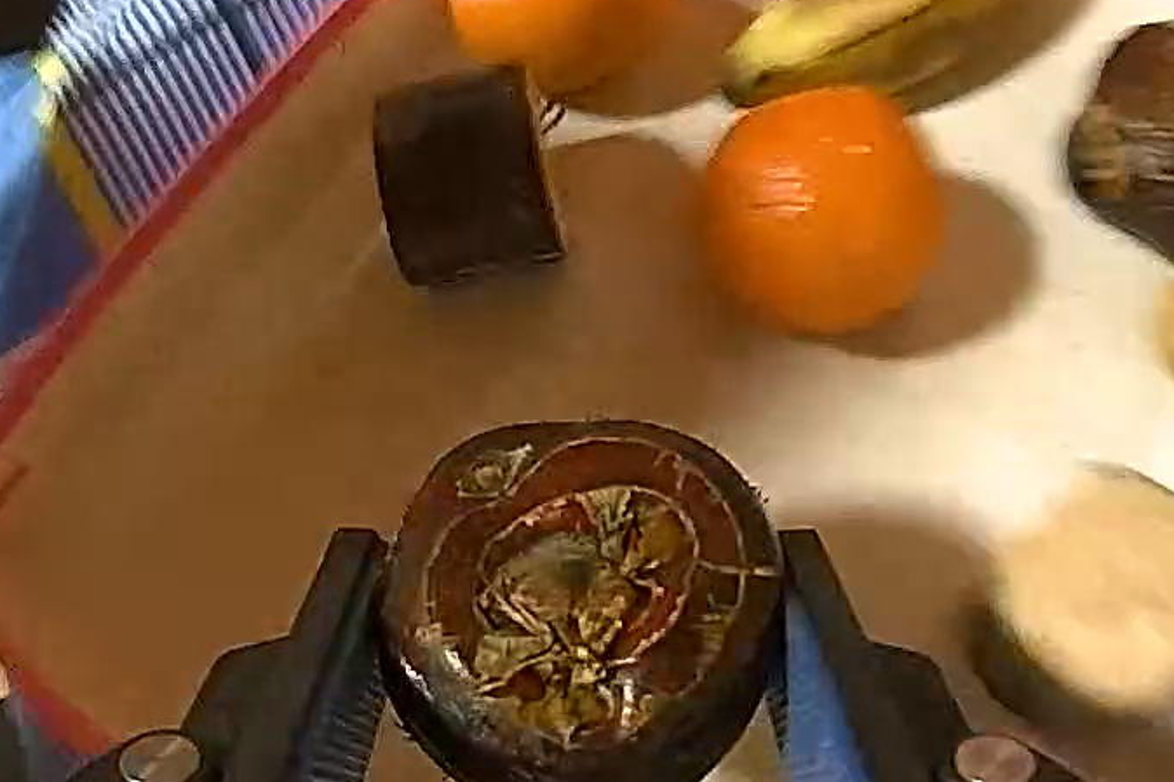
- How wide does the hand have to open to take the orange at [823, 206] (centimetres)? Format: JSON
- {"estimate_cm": 3.6}
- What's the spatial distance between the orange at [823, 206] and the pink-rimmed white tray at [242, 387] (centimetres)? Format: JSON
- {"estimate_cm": 10.7}
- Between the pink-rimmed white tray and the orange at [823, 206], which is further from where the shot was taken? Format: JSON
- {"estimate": "pink-rimmed white tray"}
